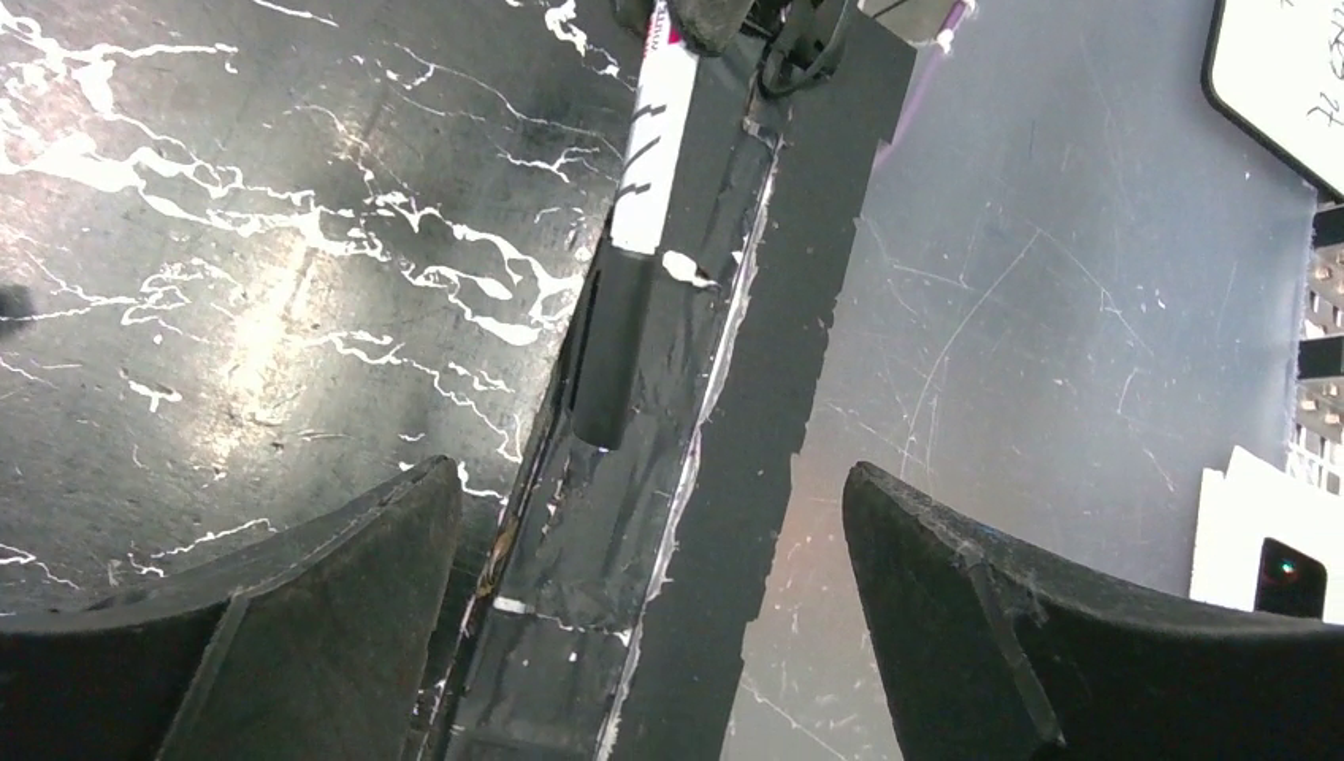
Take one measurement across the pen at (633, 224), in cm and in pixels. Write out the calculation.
Real size ≈ 1.1 cm
Opposite edges: (609, 219), (662, 230)
Apparent size = sqrt((662 - 609)^2 + (230 - 219)^2) = 54 px
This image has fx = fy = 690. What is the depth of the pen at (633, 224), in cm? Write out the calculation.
Depth = focal length * real size / apparent size = 690 * 1.1 / 54 = 14.1 cm
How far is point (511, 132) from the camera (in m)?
0.296
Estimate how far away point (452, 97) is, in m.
0.289
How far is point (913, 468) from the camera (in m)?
0.358
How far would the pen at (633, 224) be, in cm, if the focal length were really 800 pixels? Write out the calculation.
Depth = focal length * real size / apparent size = 800 * 1.1 / 54 = 16.3 cm
